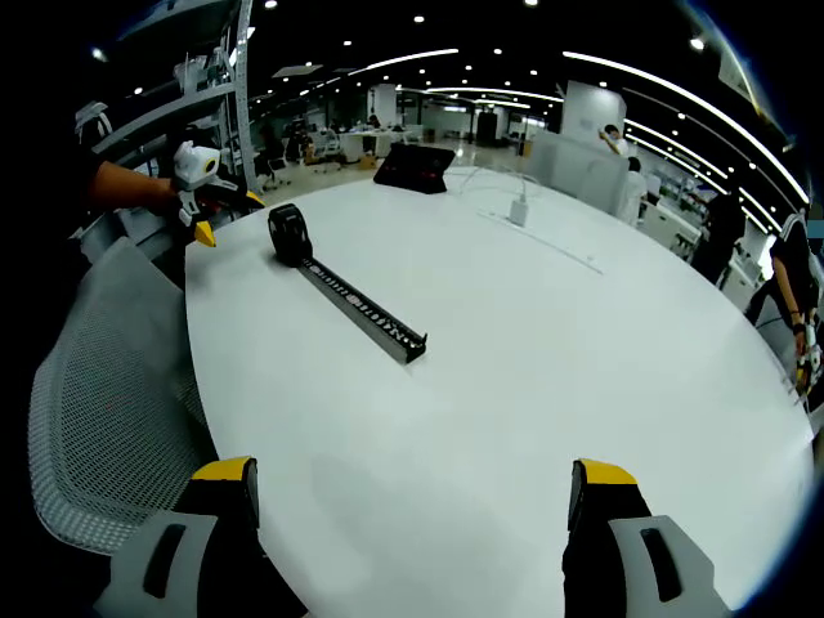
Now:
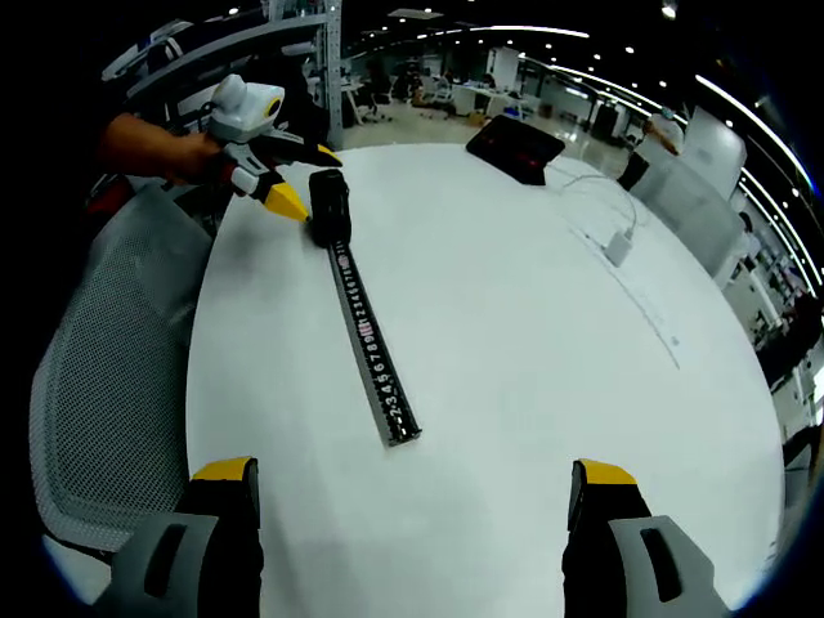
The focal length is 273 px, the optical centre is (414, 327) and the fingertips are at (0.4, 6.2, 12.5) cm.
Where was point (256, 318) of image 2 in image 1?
[254, 321]
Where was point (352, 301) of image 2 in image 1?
[338, 291]
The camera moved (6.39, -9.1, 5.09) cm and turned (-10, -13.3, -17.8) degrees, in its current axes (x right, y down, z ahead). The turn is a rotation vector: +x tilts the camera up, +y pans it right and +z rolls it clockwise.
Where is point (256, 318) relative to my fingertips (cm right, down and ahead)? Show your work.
Match in image 1: (254, 321)
Lens distortion: noticeable, but triangulation still works here
Corrected for the turn = (254, 321) rotated by (10, 13.3, 17.8) degrees = (341, 240)
Shift in x = 341 - 256 = 85 px
Pixels from centre = 341 - 414 = -73 px
Depth = (focal length * move right - pixels from centre * move ahead) / shift = (273 * 6.39 - (-73) * 5.09) / 85 = (1744.47 - (-371.57)) / 85 = 2116.04 / 85 = 24.9 cm
Right of the camera: about -16.4 cm
Down from the camera: about -0.9 cm
Offset = (right, down, depth) - fingertips = (-16.4, -0.9, 24.9) - (0.4, 6.2, 12.5) = (-16.8, -7.1, 12.4) cm
Between the fingers? no
